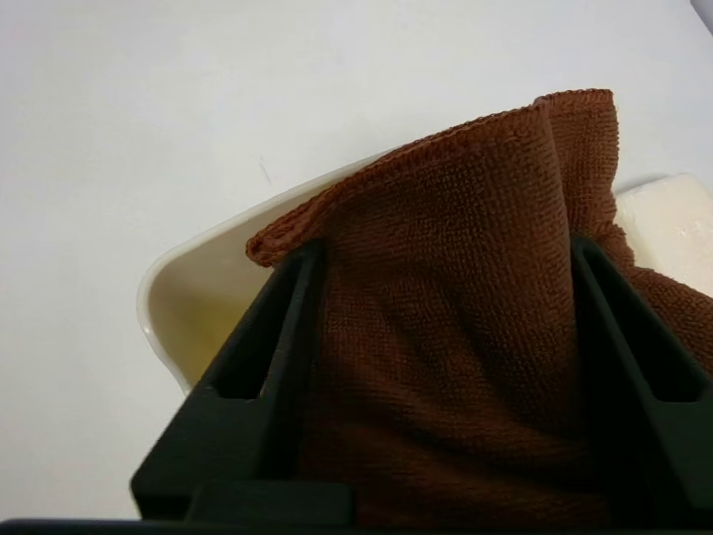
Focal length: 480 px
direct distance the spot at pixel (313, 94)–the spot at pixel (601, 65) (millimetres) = 188
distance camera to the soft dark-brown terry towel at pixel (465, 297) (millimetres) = 99
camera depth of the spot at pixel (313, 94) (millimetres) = 274
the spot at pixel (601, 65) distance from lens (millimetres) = 301
